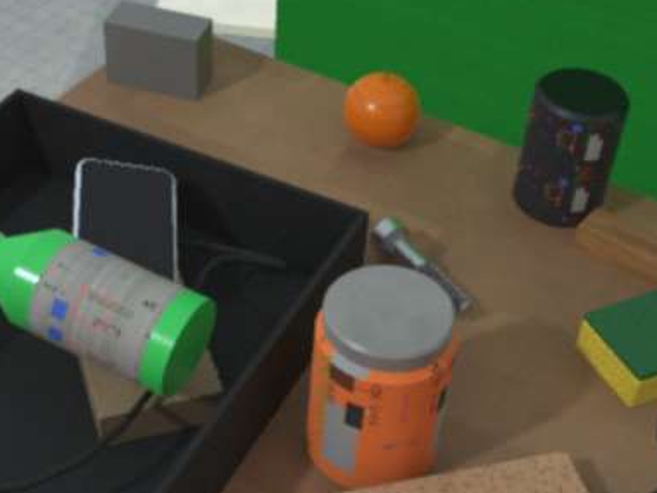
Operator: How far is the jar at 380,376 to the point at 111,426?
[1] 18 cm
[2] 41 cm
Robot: 1
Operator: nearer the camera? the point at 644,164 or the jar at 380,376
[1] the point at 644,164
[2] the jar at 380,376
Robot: 2
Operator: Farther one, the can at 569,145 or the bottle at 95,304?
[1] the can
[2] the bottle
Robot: 1
